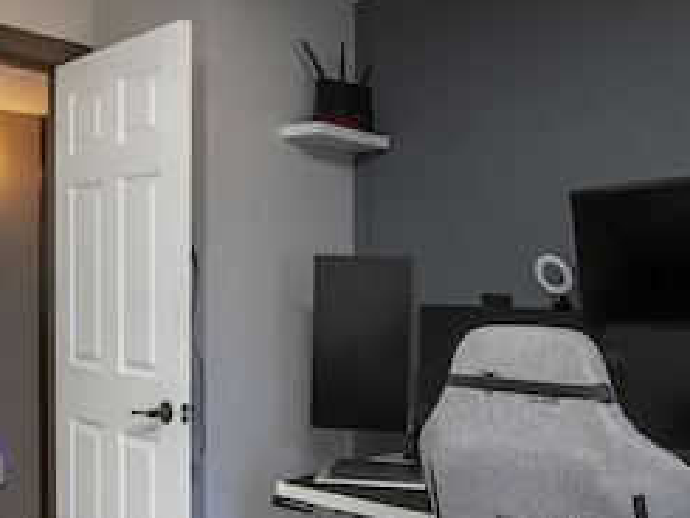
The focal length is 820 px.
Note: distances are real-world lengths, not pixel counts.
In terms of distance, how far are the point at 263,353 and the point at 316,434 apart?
455mm

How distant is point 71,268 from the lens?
9.37ft

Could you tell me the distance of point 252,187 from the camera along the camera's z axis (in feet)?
9.54

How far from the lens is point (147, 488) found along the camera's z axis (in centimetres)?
251

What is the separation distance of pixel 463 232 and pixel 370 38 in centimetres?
91

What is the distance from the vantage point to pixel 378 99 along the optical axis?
3.34 meters

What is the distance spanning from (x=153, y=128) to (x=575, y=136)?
1.40m

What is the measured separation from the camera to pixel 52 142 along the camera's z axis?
302cm

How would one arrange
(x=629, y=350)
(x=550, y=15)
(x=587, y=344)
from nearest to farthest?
(x=587, y=344), (x=629, y=350), (x=550, y=15)

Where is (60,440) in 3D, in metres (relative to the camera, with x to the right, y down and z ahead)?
(-1.06, 0.68, 2.94)

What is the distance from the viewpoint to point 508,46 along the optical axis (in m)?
3.01

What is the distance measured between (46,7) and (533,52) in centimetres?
174

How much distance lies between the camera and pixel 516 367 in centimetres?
160

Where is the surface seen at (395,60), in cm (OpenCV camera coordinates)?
(19, -77, 331)

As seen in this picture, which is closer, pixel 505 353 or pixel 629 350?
pixel 505 353

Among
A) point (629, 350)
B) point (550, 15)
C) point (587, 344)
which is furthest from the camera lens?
point (550, 15)

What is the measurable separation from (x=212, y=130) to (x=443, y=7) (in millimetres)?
1044

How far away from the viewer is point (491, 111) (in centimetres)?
305

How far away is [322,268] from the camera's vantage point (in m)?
2.76

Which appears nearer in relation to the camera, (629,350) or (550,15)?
(629,350)

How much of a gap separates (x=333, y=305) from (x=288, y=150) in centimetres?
66

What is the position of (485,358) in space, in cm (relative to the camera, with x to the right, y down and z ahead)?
(28, 20, 165)

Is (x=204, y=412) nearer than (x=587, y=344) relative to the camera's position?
No
